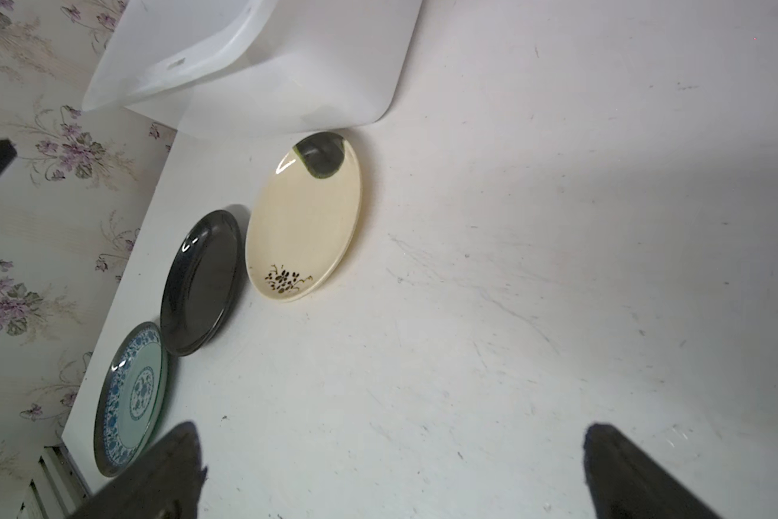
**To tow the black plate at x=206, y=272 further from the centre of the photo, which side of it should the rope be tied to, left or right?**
Left.

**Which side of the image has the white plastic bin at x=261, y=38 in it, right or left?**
Left.

